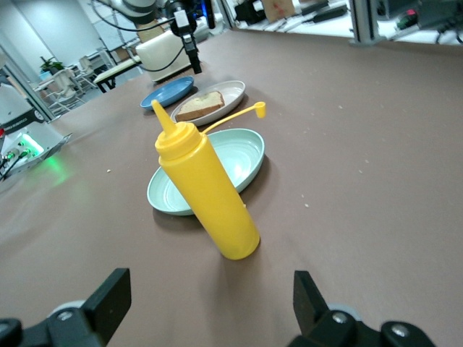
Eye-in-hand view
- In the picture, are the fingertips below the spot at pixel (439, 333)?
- No.
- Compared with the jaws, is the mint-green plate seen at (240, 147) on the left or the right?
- I'm going with right.
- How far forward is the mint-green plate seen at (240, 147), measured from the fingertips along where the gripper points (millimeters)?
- Estimated 317 mm.
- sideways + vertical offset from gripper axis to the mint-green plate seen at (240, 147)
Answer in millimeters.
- In gripper coordinates, pointing the fingers straight at the mint-green plate seen at (240, 147) calls for a shift of 26 mm right and 69 mm up.
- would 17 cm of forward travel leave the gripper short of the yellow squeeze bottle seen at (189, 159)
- no
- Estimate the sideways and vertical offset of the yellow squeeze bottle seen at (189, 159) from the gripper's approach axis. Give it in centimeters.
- It's 2.4 cm left and 6.5 cm up in the gripper's frame.
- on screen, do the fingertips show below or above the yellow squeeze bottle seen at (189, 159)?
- The fingertips appear below the yellow squeeze bottle seen at (189, 159) in the 2D image.
